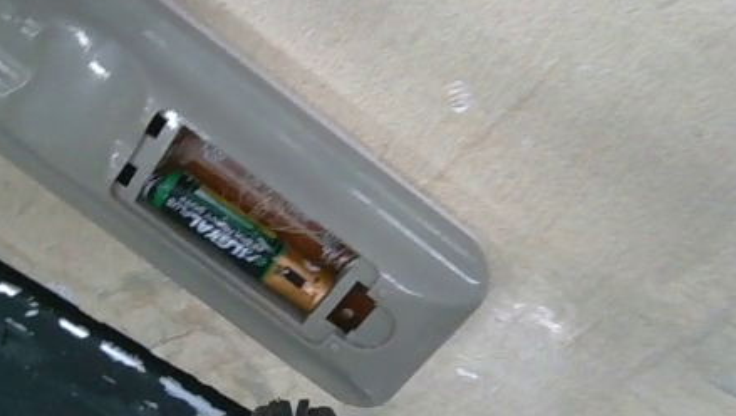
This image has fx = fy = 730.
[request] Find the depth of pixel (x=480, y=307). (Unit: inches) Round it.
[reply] 7in
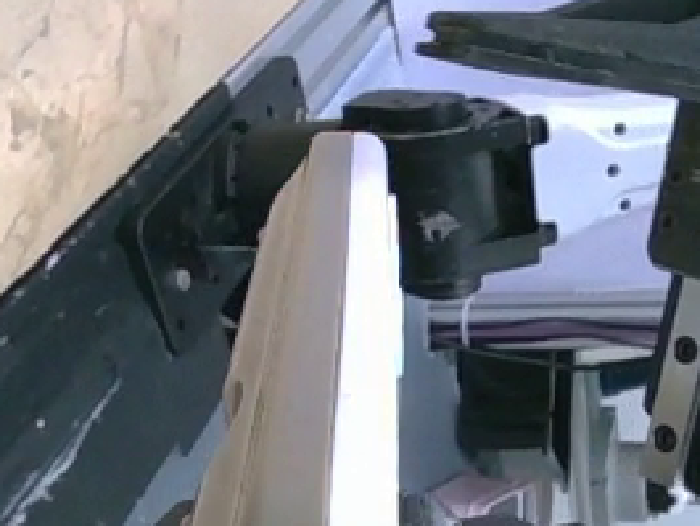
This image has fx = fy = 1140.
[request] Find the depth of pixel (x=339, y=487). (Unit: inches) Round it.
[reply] 4in
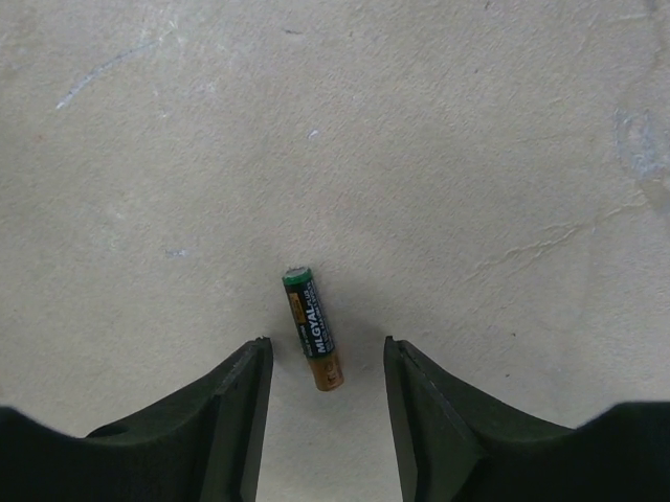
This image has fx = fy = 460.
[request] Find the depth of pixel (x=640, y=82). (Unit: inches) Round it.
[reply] 5in
